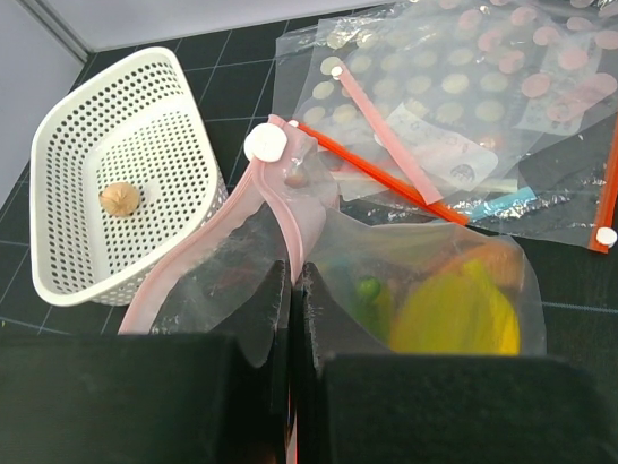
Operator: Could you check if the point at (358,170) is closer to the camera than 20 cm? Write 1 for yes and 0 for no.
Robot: 0
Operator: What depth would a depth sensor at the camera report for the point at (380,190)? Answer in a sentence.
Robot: The camera is 46.4 cm from the point at (380,190).
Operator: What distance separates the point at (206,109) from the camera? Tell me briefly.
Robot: 63.7 cm from the camera.
